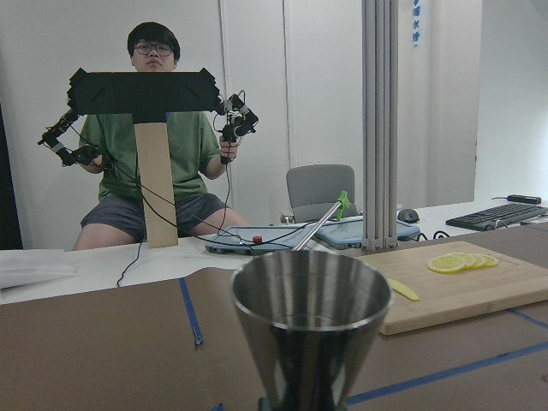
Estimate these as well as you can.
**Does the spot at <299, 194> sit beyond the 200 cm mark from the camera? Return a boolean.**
true

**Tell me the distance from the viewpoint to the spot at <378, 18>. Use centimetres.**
70.8 cm

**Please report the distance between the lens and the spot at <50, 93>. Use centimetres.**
222.6 cm

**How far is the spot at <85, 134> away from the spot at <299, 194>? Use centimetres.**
127.0 cm

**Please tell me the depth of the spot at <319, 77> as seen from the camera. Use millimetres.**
2750 mm

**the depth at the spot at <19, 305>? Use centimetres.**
62.3 cm

